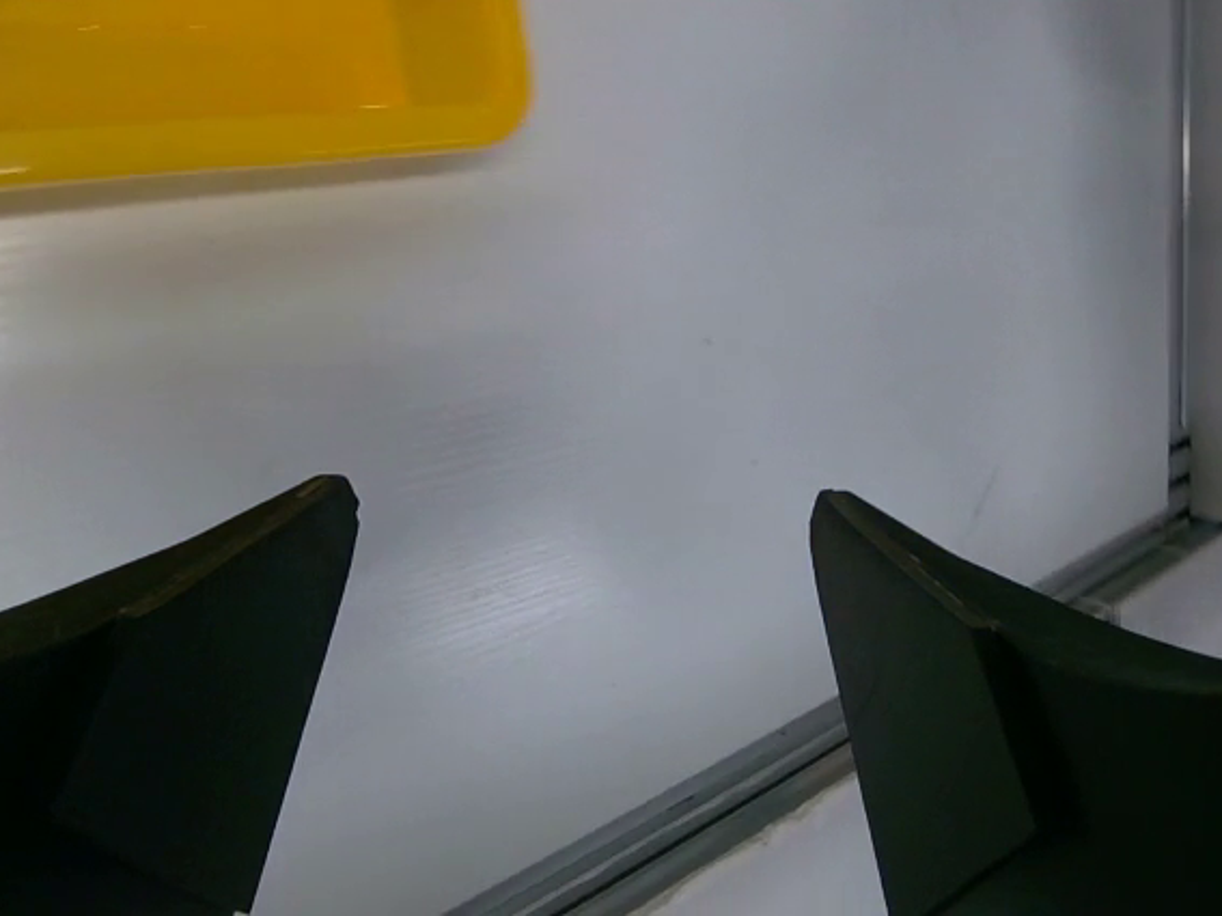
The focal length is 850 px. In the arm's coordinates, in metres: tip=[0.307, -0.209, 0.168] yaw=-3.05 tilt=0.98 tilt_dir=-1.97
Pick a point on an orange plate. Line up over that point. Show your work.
Orange plate: at (121, 26)
Spot straight below the gripper: (325, 432)
Offset right in the picture ≈ -0.056 m
Offset up in the picture ≈ 0.116 m
Picture right, in the arm's axes = (cos(yaw), sin(yaw)) = (cos(-3.05), sin(-3.05)) = (-0.996, -0.091)
Picture up, in the arm's axes = (-sin(yaw), cos(yaw)) = (0.091, -0.996)
Move = offset right · picture right + offset up · picture up = -0.056 · (-0.996, -0.091) + 0.116 · (0.091, -0.996) = (0.066, -0.110) m
New position = tip + move = (0.307, -0.209) + (0.066, -0.110) = (0.373, -0.319) m
Length of the move = √(0.066² + (-0.110)²) = 0.128 m
Lined up before moving (within 0.02 m)? 0.128 ≥ 0.02, so no
